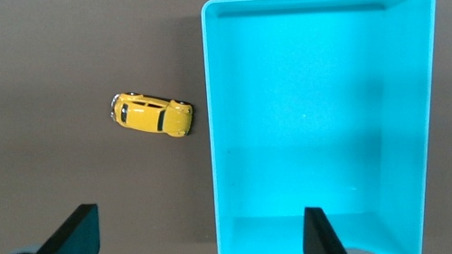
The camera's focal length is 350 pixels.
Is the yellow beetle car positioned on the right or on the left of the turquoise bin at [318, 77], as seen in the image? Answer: left
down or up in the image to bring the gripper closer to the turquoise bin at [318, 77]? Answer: up
